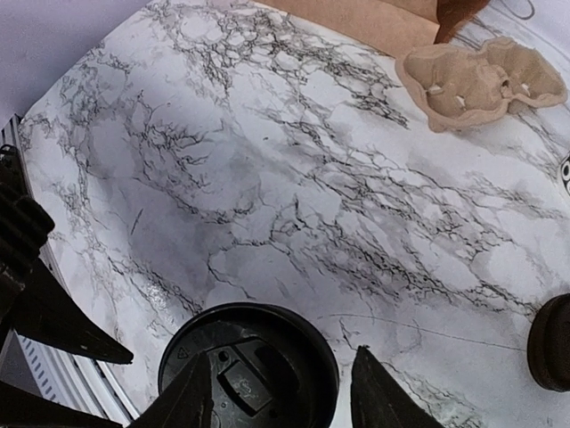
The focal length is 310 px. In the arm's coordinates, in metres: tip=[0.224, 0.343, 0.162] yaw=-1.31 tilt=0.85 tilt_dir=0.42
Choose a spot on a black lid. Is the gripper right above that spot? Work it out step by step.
Black lid: at (272, 361)
Spot straight below the gripper: (292, 359)
Gap right in the image ≈ -0.009 m
Gap up in the image ≈ -0.001 m
Image right, in the arm's axes = (cos(yaw), sin(yaw)) = (cos(-1.31), sin(-1.31)) = (0.258, -0.966)
Image up, in the arm's axes = (-sin(yaw), cos(yaw)) = (0.966, 0.258)
Move = gap right × image right + gap up × image up = -0.009 × (0.258, -0.966) + (-0.001) × (0.966, 0.258) = (-0.003, 0.008) m
Target = tip + move = (0.224, 0.343) + (-0.003, 0.008) = (0.221, 0.351) m
Distance to move = √((-0.003)² + 0.008²) = 0.009 m
Lined up (within 0.02 m)? 0.009 < 0.02, so yes
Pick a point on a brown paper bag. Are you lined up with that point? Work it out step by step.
Brown paper bag: at (393, 26)
Spot straight below the gripper: (292, 359)
Gap right in the image ≈ 0.112 m
Gap up in the image ≈ 0.307 m
Image right, in the arm's axes = (cos(yaw), sin(yaw)) = (cos(-1.31), sin(-1.31)) = (0.258, -0.966)
Image up, in the arm's axes = (-sin(yaw), cos(yaw)) = (0.966, 0.258)
Move = gap right × image right + gap up × image up = 0.112 × (0.258, -0.966) + 0.307 × (0.966, 0.258) = (0.325, -0.029) m
Target = tip + move = (0.224, 0.343) + (0.325, -0.029) = (0.549, 0.314) m
Distance to move = √(0.325² + (-0.029)²) = 0.326 m
Lined up (within 0.02 m)? 0.326 ≥ 0.02, so no
